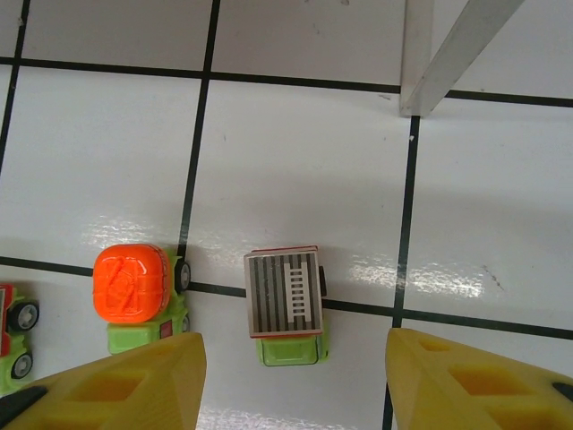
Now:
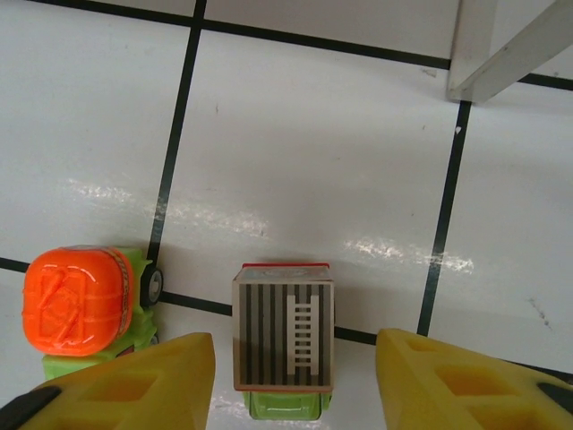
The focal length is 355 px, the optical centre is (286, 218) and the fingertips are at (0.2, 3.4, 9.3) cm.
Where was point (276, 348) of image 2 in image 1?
[278, 304]
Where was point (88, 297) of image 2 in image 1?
[140, 277]
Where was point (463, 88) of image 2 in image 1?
[409, 106]
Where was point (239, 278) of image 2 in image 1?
[248, 255]
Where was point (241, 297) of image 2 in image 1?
[250, 268]
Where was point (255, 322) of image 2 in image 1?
[262, 285]
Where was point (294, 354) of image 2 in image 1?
[292, 307]
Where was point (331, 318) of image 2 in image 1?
[317, 277]
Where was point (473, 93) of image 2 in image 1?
[418, 109]
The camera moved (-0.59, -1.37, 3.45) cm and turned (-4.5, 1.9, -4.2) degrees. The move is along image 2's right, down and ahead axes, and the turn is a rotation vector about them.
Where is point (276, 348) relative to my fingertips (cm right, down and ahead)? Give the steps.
Same point in image 1: (278, 304)
Lens distortion: small
Without the rotation = (278, 304) rotated by (4.5, -1.9, 4.2) degrees = (261, 274)
Shift in y = 274 - 348 = -74 px
Pixels from centre = 274 - 218 = 56 px
Depth = (focal length * move down - pixels from centre * move ahead) / shift = (355 * (-1.37) - 56 * 3.45) / (-74) = (-486.35 - 193.2) / (-74) = -679.55 / (-74) = 9.2 cm
Right of the camera = (x - centre x) * depth / focal length = (276 - 286) * 9.2 / 355 = -0.3 cm
Down from the camera = (y - centre y) * depth / focal length = (348 - 218) * 9.2 / 355 = 3.4 cm
From the fingertips = (right, down, depth) - fingertips = (-0.3, 3.4, 9.2) - (0.2, 3.4, 9.3) = (-0.5, 0.0, -0.1) cm
Would the fingertips close on that exact spot? yes
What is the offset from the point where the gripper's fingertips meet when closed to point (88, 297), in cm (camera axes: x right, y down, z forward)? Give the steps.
Same point in image 1: (140, 277)
Lens distortion: small
Without the rotation = (140, 277) rotated by (4.5, -1.9, 4.2) degrees = (124, 238)
Shift in y = 238 - 297 = -59 px
Pixels from centre = 238 - 218 = 20 px
Depth = (focal length * move down - pixels from centre * move ahead) / shift = (355 * (-1.37) - 20 * 3.45) / (-59) = (-486.35 - 69) / (-59) = -555.35 / (-59) = 9.4 cm
Right of the camera = (x - centre x) * depth / focal length = (88 - 286) * 9.4 / 355 = -5.2 cm
Down from the camera = (y - centre y) * depth / focal length = (297 - 218) * 9.4 / 355 = 2.1 cm
From the fingertips = (right, down, depth) - fingertips = (-5.2, 2.1, 9.4) - (0.2, 3.4, 9.3) = (-5.4, -1.3, 0.1) cm
Would the fingertips close on that exact spot? no
